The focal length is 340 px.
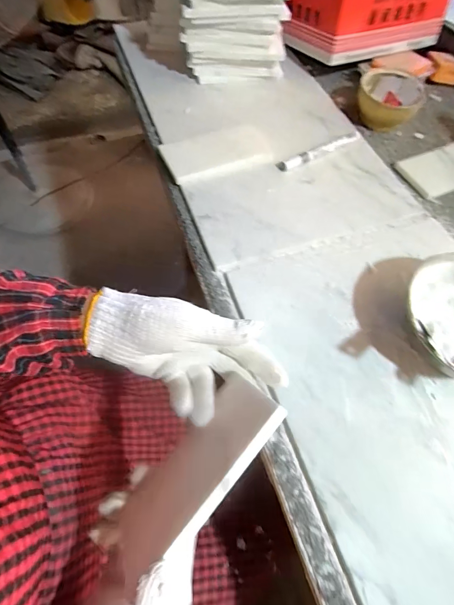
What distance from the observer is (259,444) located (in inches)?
8.82

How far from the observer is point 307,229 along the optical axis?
1.465ft

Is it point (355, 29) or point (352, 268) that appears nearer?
point (352, 268)

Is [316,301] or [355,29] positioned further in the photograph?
[355,29]

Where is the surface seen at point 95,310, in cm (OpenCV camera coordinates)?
(-10.2, 0.7, 26.2)

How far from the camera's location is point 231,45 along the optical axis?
540 mm

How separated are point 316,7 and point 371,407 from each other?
638 mm

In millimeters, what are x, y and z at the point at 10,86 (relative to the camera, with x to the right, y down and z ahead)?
(-1164, -1162, 1840)

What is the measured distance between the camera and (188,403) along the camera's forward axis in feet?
0.89

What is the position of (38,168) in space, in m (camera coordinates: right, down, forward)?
(-0.852, -0.603, 1.540)

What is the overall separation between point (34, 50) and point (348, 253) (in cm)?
216.0

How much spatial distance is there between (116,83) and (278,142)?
178.2cm

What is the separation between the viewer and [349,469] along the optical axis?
12.37 inches

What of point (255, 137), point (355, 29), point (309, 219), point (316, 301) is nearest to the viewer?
point (316, 301)

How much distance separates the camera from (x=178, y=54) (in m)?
0.61

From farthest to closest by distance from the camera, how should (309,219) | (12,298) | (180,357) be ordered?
(309,219) → (180,357) → (12,298)

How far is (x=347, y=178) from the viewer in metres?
0.49

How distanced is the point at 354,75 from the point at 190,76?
304 mm

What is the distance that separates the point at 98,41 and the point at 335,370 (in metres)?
2.14

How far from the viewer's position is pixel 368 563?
11.09 inches

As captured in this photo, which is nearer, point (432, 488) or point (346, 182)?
point (432, 488)

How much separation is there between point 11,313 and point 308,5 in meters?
0.66

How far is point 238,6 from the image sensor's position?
48.7 centimetres
